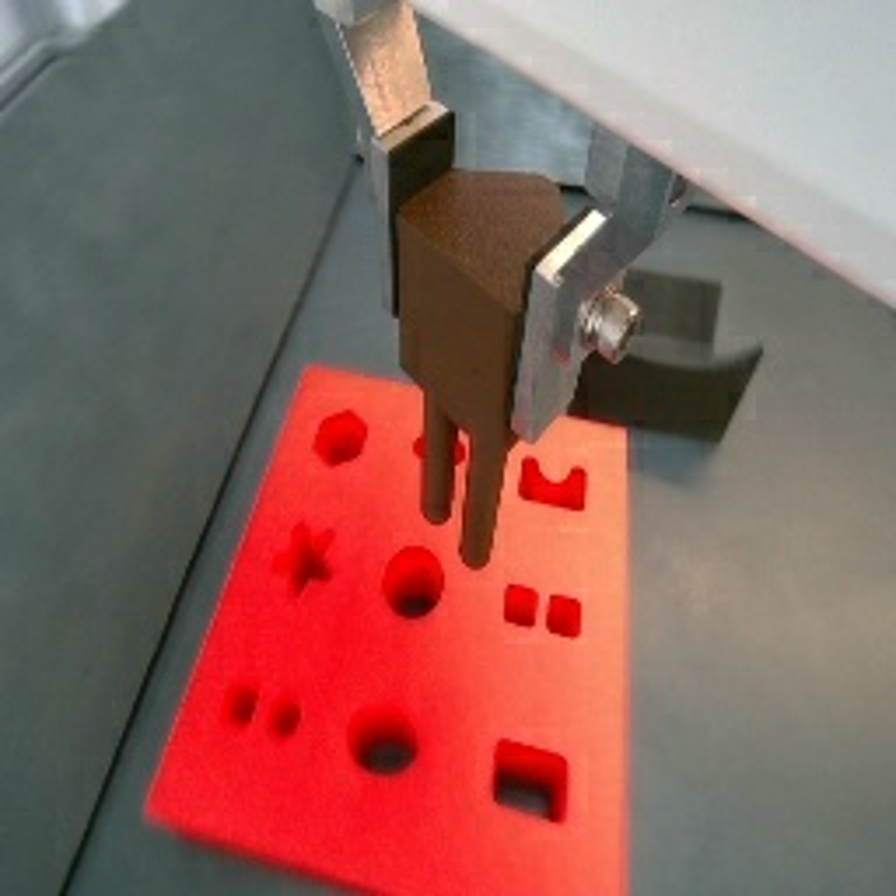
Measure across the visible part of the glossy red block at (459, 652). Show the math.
Real size ≈ 22.5 cm
Endpoints: (221, 603), (626, 688)
Apparent size = √((626 - 221)² + (688 - 603)²) = 414 px
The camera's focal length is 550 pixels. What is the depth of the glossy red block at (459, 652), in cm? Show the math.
Distance = focal length × real size / apparent size = 550 × 22.5 / 414 = 29.9 cm
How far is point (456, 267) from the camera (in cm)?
12.4
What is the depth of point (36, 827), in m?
0.279
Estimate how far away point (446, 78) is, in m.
0.563
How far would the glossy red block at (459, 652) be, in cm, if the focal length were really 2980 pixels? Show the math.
Distance = focal length × real size / apparent size = 2980 × 22.5 / 414 = 162.0 cm
